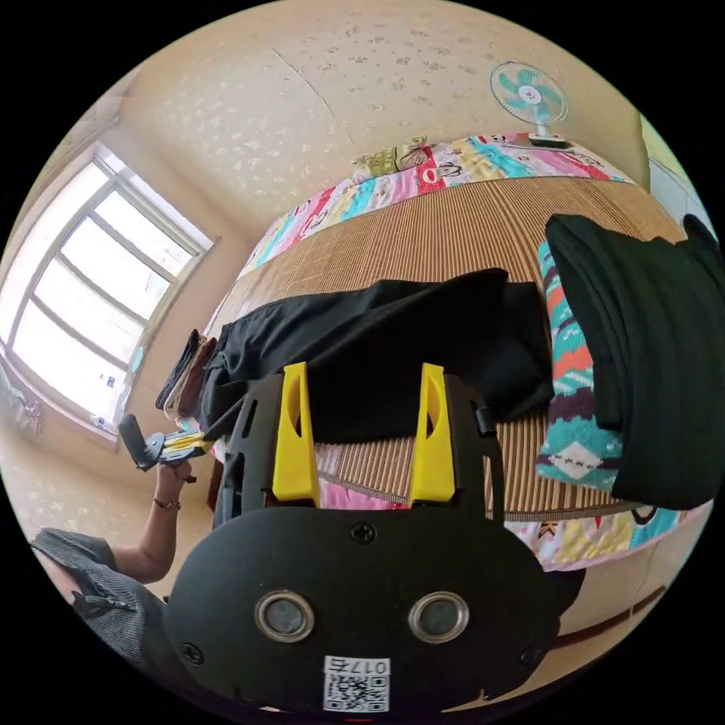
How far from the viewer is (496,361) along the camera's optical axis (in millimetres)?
210

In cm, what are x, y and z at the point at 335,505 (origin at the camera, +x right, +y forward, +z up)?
(-3.7, 24.9, -17.9)

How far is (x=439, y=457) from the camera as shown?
0.068 m

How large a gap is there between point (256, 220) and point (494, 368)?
2.002 metres

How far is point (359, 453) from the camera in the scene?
269 mm

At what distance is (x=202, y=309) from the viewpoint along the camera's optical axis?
1280 millimetres

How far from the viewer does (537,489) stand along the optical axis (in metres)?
0.150

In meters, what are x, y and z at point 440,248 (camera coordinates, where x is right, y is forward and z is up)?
(0.156, 0.367, 0.246)

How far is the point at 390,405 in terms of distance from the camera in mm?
257

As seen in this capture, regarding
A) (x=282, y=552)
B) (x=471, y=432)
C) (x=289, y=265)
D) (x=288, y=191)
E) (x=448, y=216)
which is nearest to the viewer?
(x=282, y=552)

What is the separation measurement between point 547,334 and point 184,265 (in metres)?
2.231

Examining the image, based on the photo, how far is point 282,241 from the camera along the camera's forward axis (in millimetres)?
943

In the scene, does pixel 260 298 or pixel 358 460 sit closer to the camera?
pixel 358 460

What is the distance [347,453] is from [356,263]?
1.422ft

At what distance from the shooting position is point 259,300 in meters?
0.700

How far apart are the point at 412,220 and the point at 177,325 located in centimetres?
161.6

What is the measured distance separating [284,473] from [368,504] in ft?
0.699

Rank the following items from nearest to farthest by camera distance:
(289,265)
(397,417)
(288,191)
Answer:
(397,417)
(289,265)
(288,191)

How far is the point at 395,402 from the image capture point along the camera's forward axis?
25.5cm

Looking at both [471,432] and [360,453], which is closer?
[471,432]

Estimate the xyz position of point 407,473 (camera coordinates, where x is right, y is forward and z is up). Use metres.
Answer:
(0.052, 0.226, -0.119)

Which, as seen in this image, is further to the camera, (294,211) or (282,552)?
(294,211)

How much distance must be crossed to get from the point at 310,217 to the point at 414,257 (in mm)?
856
